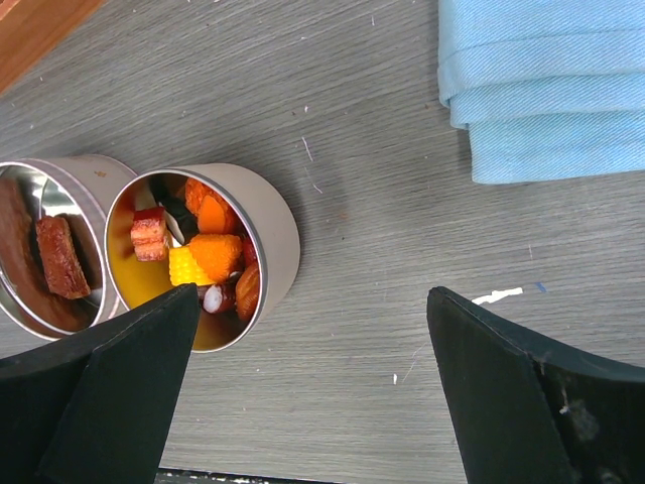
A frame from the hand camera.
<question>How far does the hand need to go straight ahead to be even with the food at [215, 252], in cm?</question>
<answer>approximately 7.2 cm</answer>
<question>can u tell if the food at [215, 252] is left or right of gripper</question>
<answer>left</answer>
